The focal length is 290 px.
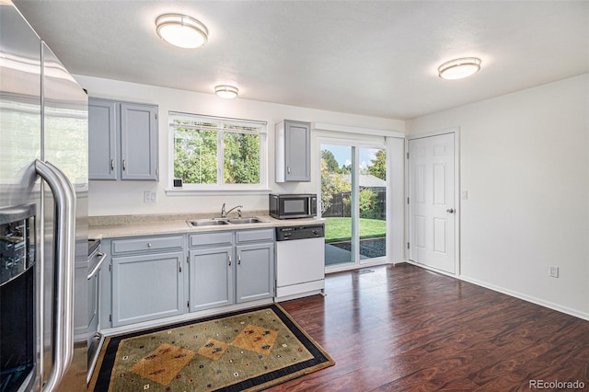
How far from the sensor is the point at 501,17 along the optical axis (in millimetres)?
1917

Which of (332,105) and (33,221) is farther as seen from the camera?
(332,105)

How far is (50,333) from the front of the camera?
0.70 metres

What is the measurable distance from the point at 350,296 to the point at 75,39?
3576 millimetres

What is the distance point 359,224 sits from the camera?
4582 millimetres

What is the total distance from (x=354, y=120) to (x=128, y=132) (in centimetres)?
314

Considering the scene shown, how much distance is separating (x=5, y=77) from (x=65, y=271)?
414 mm

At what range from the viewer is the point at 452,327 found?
268 cm

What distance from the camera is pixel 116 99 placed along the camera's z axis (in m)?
2.77

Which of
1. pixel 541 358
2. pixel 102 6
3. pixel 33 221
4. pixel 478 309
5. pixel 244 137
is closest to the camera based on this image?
pixel 33 221

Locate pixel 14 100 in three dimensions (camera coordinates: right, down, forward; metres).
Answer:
(-0.58, -0.20, 0.59)

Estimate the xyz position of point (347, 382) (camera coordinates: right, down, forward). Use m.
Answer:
(0.36, 1.27, 1.94)

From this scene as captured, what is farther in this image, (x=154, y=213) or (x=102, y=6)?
(x=154, y=213)

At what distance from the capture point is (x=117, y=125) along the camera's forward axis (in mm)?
2764

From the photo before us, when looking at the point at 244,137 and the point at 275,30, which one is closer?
the point at 275,30

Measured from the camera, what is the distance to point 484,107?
3.72 meters

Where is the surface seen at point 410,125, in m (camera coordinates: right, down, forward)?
(1.97, -1.19, 4.83)

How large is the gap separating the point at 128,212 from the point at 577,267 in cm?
474

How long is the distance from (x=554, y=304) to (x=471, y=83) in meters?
2.55

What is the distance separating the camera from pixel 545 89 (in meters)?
3.14

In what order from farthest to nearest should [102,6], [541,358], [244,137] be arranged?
[244,137]
[541,358]
[102,6]

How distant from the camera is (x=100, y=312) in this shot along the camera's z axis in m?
2.44

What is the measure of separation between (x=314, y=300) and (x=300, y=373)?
1300 mm
